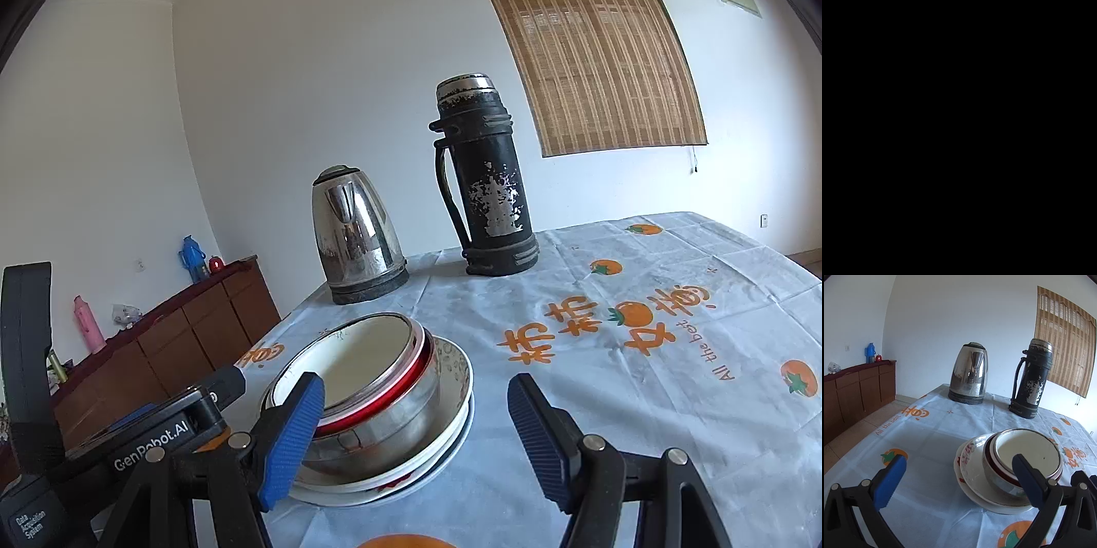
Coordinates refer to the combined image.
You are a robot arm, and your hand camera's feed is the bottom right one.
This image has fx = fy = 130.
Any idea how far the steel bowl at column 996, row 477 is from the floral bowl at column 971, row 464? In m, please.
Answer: 0.085 m
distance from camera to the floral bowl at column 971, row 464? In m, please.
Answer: 0.216 m
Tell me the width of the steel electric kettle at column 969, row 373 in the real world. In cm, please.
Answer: 14.5 cm
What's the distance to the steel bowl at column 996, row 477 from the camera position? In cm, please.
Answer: 13.4 cm
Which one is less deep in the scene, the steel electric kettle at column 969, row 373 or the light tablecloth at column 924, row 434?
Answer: the light tablecloth
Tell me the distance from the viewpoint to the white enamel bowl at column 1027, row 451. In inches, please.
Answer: 7.3 in
